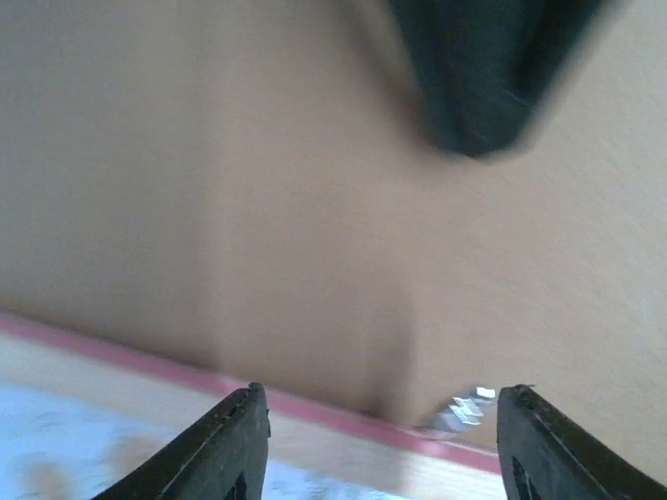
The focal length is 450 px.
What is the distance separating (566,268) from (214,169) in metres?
0.10

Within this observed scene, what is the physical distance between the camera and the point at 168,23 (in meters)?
0.13

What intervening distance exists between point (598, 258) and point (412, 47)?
0.08 meters

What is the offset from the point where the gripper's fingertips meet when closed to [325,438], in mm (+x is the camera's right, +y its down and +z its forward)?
(-12, 22, 42)

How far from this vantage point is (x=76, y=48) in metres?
0.14

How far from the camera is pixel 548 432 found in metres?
0.07

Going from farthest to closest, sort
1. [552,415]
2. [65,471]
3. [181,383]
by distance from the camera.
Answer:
[65,471] > [181,383] > [552,415]

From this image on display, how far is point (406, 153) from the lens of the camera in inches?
4.89

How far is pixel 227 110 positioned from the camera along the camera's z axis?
0.427ft

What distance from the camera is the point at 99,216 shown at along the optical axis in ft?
0.48

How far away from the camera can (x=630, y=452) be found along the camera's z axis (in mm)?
129

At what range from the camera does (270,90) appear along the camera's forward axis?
0.13 m

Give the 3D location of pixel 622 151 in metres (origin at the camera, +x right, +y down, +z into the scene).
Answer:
(0.078, -0.027, 0.114)

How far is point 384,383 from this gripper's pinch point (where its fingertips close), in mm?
42

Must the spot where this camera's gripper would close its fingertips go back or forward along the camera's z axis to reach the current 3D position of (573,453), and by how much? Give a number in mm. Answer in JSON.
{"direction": "back", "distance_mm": 35}

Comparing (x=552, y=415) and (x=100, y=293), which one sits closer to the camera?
(x=552, y=415)

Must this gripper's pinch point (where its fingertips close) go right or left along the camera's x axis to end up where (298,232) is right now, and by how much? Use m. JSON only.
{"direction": "left", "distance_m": 0.020}

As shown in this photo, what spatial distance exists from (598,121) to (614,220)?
0.089 feet

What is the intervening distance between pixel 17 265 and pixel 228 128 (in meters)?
0.08

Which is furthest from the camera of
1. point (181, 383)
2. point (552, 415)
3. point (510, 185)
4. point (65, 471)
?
point (65, 471)

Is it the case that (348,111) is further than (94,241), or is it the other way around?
(94,241)

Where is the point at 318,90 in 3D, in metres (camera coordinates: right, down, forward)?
(-0.004, -0.044, 0.125)

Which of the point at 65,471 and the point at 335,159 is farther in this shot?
the point at 65,471

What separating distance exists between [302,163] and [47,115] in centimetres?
8.0

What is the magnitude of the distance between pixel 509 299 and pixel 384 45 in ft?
0.26

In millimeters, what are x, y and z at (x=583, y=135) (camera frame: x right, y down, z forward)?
(67, -31, 115)

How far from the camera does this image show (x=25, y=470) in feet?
0.56
